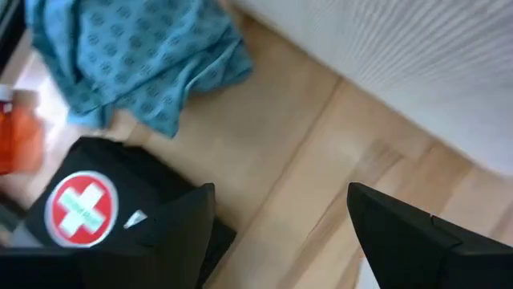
From the tips of the fingers, how far forward along the approach axis is the black first-aid pouch seen at [88, 217]? roughly 9.8cm
up or down in the picture so the gripper points at the black first-aid pouch seen at [88, 217] down
Left or right of the claw is the black first-aid pouch seen at [88, 217]? left
